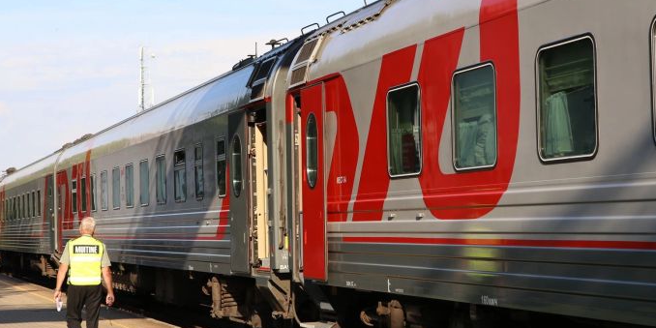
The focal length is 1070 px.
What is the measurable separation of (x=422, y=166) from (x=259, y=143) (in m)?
4.74

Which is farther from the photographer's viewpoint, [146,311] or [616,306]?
[146,311]

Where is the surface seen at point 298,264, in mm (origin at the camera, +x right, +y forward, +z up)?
(-323, 11731, -1101)

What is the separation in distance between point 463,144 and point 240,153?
19.5ft

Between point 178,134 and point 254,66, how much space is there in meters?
3.39

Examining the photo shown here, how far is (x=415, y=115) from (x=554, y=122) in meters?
2.06

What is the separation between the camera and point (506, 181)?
7634 millimetres

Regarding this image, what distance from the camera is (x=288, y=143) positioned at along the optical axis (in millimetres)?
11990

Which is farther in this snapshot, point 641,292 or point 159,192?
point 159,192

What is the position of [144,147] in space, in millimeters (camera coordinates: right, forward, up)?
(-3305, 19213, 296)

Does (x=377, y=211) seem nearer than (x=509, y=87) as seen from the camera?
No

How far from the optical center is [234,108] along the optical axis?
46.4 ft

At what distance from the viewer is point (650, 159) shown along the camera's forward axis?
6.18 meters

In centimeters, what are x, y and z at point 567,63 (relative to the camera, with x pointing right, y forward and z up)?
(157, 706, 66)

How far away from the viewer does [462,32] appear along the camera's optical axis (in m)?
8.29

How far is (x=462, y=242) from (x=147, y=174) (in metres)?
11.5

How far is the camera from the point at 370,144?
9860 mm

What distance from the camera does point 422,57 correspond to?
351 inches

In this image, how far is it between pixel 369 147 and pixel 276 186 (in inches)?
109

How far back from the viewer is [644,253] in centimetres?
617

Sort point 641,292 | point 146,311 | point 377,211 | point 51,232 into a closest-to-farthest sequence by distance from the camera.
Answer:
point 641,292, point 377,211, point 146,311, point 51,232

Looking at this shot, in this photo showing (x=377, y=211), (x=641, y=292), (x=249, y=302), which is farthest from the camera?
(x=249, y=302)

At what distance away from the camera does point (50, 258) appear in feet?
100
